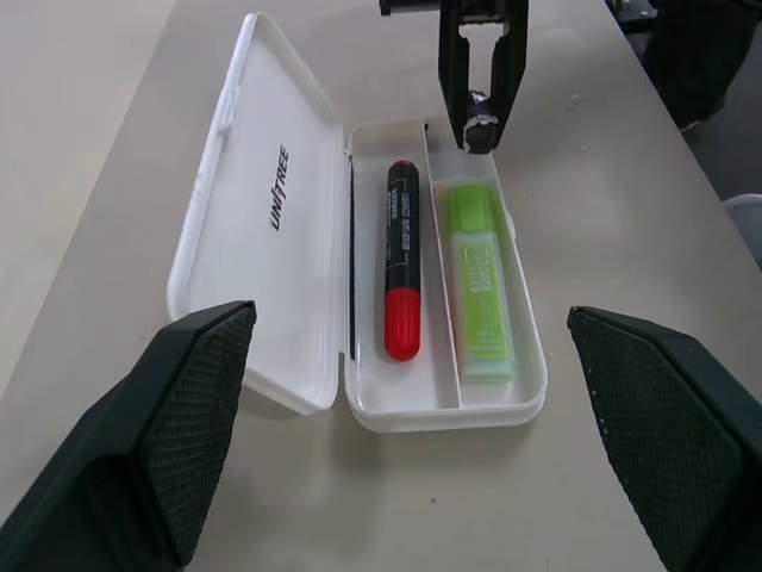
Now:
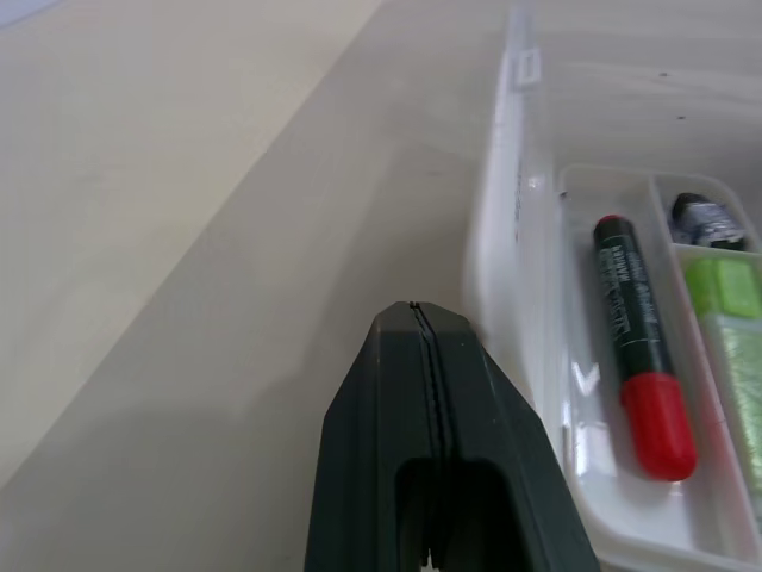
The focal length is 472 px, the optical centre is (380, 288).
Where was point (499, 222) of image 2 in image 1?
[203, 265]
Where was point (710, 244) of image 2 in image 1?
[457, 184]
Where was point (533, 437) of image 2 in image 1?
on the gripper
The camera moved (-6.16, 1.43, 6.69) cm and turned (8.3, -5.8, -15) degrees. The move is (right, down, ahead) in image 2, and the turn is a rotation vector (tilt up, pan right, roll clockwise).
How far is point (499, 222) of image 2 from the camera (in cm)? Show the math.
Match in image 1: (203, 265)
Lens distortion: small
With the camera's turn undone = (203, 265) rotated by (-8.3, 5.8, 15) degrees = (258, 295)
Parallax in x = 258 − 499 = -241 px
Pixels from centre = 258 − 380 = -122 px
Depth = (focal length × move right − pixels from centre × move ahead) ÷ parallax = (472 × (-6.16) − (-122) × 6.69) ÷ (-241) = (-2907.52 − (-816.18)) ÷ (-241) = -2091.34 ÷ (-241) = 8.7 cm
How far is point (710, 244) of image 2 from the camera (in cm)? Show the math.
Match in image 1: (457, 184)
Lens distortion: small
With the camera's turn undone = (457, 184) rotated by (-8.3, 5.8, 15) degrees = (521, 281)
Parallax in x = 521 − 710 = -189 px
Pixels from centre = 521 − 380 = 141 px
Depth = (focal length × move right − pixels from centre × move ahead) ÷ parallax = (472 × (-6.16) − 141 × 6.69) ÷ (-189) = (-2907.52 − 943.29) ÷ (-189) = -3850.81 ÷ (-189) = 20.4 cm
